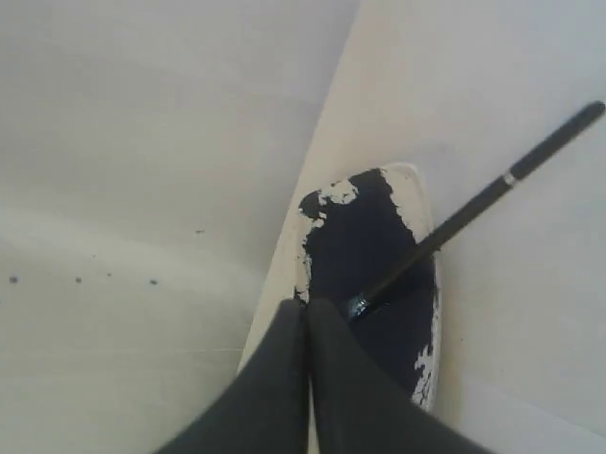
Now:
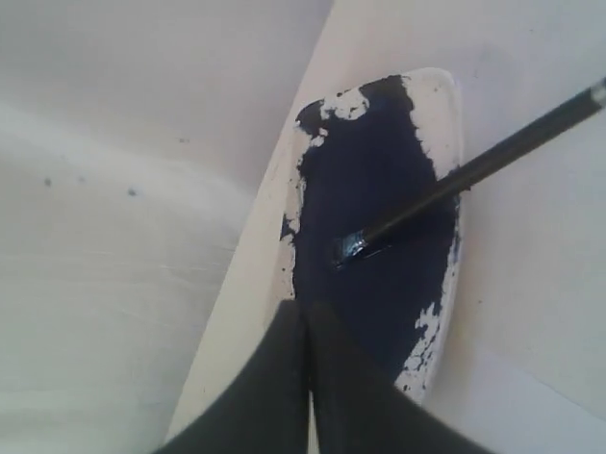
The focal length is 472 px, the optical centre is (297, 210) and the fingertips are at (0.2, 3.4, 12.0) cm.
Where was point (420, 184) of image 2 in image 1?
[404, 249]
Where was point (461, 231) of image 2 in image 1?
[438, 283]
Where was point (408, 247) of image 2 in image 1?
[401, 302]
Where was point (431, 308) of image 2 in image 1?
[425, 350]
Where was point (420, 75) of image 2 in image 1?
[393, 168]
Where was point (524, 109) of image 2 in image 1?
[470, 188]
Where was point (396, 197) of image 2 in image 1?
[387, 262]
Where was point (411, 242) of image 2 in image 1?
[403, 298]
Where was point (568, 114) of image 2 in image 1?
[496, 190]
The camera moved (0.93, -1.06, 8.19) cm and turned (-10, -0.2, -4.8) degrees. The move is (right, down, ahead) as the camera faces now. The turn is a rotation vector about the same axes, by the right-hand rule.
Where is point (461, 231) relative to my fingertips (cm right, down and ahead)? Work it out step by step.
Match in image 1: (438, 283)
Lens distortion: small
With the camera's turn undone = (438, 283) rotated by (10, 0.2, 4.8) degrees = (435, 212)
Shift in x = 435 − 461 = -26 px
Pixels from centre = 435 − 297 = 138 px
Depth = (focal length × move right − pixels from centre × move ahead) / shift = (472 × 0.93 − 138 × 8.19) / (-26) = (438.96 − 1130.22) / (-26) = -691.26 / (-26) = 26.6 cm
Right of the camera = (x − centre x) × depth / focal length = (461 − 297) × 26.6 / 472 = 9.2 cm
Down from the camera = (y − centre y) × depth / focal length = (231 − 210) × 26.6 / 472 = 1.2 cm
From the fingertips = (right, down, depth) − fingertips = (9.2, 1.2, 26.6) − (0.2, 3.4, 12.0) = (9.0, -2.2, 14.6) cm
If I closed now, would that point be between the fingertips? no
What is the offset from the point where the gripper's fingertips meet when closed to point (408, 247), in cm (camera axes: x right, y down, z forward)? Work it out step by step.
Match in image 1: (401, 302)
Lens distortion: small
With the camera's turn undone = (401, 302) rotated by (10, 0.2, 4.8) degrees = (396, 227)
Shift in y = 227 − 247 = -20 px
Pixels from centre = 227 − 210 = 17 px
Depth = (focal length × move down − pixels from centre × move ahead) / shift = (472 × (-1.06) − 17 × 8.19) / (-20) = (-500.32 − 139.23) / (-20) = -639.55 / (-20) = 32.0 cm
Right of the camera = (x − centre x) × depth / focal length = (408 − 297) × 32.0 / 472 = 7.5 cm
Down from the camera = (y − centre y) × depth / focal length = (247 − 210) × 32.0 / 472 = 2.5 cm
From the fingertips = (right, down, depth) − fingertips = (7.5, 2.5, 32.0) − (0.2, 3.4, 12.0) = (7.3, -0.9, 20.0) cm
If I closed now, would that point be between the fingertips? no
